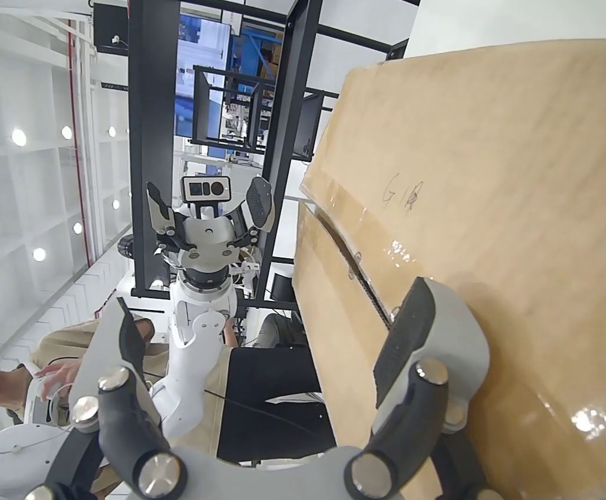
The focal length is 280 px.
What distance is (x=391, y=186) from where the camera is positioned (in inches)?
6.71

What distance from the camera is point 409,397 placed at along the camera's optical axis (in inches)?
2.80

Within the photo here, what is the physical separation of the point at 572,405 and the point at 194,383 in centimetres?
49.4

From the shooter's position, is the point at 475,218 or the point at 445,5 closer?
the point at 475,218

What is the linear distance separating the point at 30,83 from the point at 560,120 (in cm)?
558.9

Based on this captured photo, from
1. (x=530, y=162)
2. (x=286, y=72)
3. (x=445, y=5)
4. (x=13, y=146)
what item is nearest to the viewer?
(x=530, y=162)

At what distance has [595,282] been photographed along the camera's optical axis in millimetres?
73

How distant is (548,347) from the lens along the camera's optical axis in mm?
78

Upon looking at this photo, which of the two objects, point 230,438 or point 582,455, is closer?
point 582,455

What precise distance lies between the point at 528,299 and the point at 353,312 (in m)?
0.114

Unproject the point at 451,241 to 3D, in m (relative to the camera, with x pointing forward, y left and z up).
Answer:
(0.119, -0.060, 0.002)

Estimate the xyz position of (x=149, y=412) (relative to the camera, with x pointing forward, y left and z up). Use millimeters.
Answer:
(72, 42, -44)

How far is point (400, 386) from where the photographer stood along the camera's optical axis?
0.250ft

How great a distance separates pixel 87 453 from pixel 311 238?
23.8cm

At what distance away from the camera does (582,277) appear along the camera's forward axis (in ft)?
0.248

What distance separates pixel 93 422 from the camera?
0.066m

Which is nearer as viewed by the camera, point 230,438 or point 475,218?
point 475,218

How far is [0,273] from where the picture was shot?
3327 mm

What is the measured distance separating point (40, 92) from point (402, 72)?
5.604 m

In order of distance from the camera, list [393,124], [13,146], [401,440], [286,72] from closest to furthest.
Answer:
[401,440]
[393,124]
[286,72]
[13,146]

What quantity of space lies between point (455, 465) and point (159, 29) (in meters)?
0.872

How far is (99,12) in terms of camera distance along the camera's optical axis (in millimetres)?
2746

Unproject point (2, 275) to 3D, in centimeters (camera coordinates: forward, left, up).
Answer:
(334.3, 398.1, -33.1)
